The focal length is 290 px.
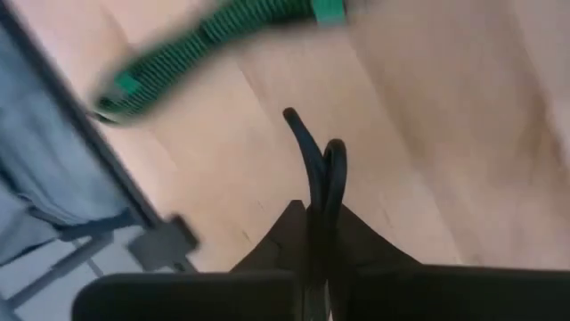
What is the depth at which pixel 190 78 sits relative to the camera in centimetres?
14.3

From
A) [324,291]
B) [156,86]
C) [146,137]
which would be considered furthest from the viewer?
[146,137]

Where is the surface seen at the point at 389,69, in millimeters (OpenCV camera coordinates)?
(41, -36, 112)

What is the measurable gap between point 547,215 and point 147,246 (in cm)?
20.9

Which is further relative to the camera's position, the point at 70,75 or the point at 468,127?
the point at 70,75

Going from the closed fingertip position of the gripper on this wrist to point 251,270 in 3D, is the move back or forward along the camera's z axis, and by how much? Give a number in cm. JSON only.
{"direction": "back", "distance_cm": 5.3}

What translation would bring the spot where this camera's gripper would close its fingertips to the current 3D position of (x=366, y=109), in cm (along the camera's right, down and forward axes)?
(2.4, -4.0, 1.1)

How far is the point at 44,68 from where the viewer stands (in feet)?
0.566

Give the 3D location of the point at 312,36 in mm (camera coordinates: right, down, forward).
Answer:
(12, -51, 117)

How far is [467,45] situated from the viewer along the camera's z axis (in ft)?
0.330

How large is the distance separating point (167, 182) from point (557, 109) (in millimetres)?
183

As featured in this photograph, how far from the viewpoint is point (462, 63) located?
0.103 m

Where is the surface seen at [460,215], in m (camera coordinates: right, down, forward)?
(0.076, 0.023, 0.123)

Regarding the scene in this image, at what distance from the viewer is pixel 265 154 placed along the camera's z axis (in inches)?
5.68

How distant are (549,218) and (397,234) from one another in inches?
2.22

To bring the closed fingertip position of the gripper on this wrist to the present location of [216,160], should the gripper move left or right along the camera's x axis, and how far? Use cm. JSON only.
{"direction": "left", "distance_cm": 4.6}

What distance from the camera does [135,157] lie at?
177 millimetres

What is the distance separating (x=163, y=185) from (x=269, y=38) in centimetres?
10.9

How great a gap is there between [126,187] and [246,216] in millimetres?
84

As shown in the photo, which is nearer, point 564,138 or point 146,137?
point 564,138

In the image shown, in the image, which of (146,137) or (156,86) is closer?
(156,86)

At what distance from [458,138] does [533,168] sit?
0.028 meters

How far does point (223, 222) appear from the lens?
0.171m

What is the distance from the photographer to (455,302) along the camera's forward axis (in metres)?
0.036

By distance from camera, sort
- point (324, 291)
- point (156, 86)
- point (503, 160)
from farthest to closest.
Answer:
point (156, 86) → point (503, 160) → point (324, 291)

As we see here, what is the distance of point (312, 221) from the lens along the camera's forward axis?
93 millimetres

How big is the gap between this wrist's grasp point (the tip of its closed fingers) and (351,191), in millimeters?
35
